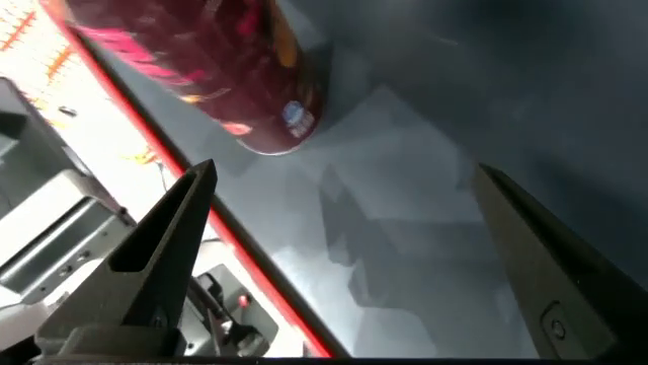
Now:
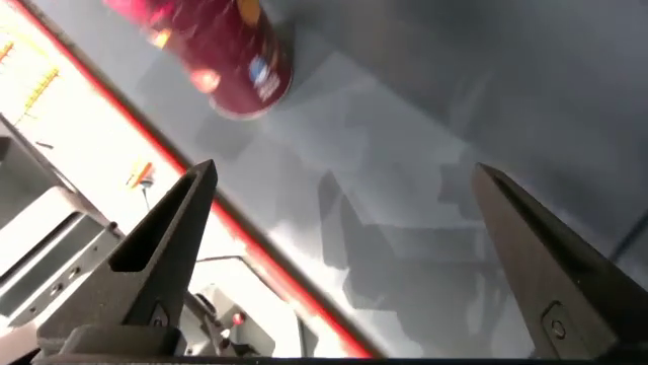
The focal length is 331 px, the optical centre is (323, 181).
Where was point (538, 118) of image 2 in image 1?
[582, 163]
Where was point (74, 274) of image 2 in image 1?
[83, 257]
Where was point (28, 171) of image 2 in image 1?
[42, 151]
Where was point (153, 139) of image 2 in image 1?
[161, 145]
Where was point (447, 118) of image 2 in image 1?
[479, 153]
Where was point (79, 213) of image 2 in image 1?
[90, 198]
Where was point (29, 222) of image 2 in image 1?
[40, 204]
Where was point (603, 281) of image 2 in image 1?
on the gripper
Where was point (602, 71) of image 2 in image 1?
out of view
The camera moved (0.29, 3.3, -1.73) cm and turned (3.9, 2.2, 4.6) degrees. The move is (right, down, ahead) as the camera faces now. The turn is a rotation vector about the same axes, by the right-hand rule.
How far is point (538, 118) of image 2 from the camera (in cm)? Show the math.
In image 1: (582, 163)
Lens distortion: small
With the camera's turn undone = (582, 163) rotated by (-3.9, -2.2, -4.6) degrees = (560, 166)
Shift in y = 166 - 118 = 48 px
Pixels from centre = 166 - 181 = -15 px
Depth = (focal length · move down - pixels from centre · move ahead) / shift = (331 · 3.3 - (-15) · (-1.73)) / 48 = (1092.3 - 25.95) / 48 = 1066.35 / 48 = 22.2 cm
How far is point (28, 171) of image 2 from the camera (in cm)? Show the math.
In image 1: (42, 151)
Lens distortion: small
With the camera's turn undone = (42, 151) rotated by (-3.9, -2.2, -4.6) degrees = (19, 197)
Shift in y = 197 - 171 = 26 px
Pixels from centre = 197 - 181 = 16 px
Depth = (focal length · move down - pixels from centre · move ahead) / shift = (331 · 3.3 - 16 · (-1.73)) / 26 = (1092.3 - (-27.68)) / 26 = 1119.98 / 26 = 43.1 cm
